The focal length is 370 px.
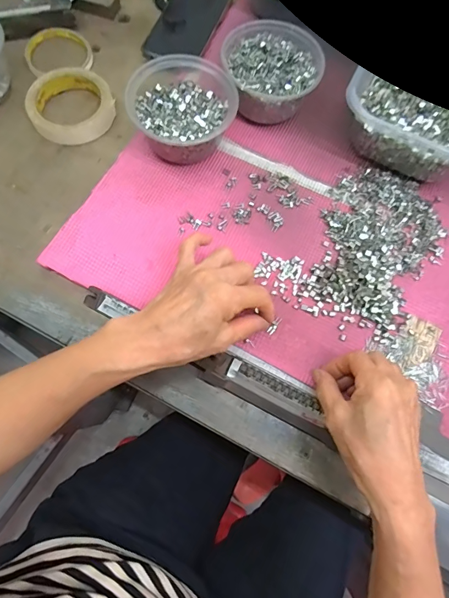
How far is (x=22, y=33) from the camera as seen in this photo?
47.8cm

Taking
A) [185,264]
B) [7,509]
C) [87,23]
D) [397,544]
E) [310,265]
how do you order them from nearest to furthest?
[397,544] → [185,264] → [310,265] → [87,23] → [7,509]

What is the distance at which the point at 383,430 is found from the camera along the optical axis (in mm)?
272

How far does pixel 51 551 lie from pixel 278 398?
0.292m

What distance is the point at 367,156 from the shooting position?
43.9cm

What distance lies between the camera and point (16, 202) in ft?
1.360

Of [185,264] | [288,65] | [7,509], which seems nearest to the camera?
[185,264]

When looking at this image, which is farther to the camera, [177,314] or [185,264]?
[185,264]

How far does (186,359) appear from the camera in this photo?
0.985 feet

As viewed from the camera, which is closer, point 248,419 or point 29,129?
point 248,419

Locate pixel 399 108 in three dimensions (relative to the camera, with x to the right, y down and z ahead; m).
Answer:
(0.216, -0.235, 0.455)

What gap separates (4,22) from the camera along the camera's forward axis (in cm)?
45.7

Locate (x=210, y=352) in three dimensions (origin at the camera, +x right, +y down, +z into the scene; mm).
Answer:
(-12, 45, 311)

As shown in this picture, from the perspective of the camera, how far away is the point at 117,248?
1.287 ft

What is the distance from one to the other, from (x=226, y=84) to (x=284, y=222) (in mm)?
162

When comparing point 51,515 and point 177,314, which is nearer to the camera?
point 177,314

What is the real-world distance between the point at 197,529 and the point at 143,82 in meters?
0.556

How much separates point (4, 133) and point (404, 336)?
0.510 meters

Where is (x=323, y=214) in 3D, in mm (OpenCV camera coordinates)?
(112, -95, 417)

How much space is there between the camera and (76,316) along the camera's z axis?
14.76 inches

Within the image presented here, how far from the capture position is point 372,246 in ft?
1.312

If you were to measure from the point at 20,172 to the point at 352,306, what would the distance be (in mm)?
403

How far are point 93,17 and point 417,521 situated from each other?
2.191ft
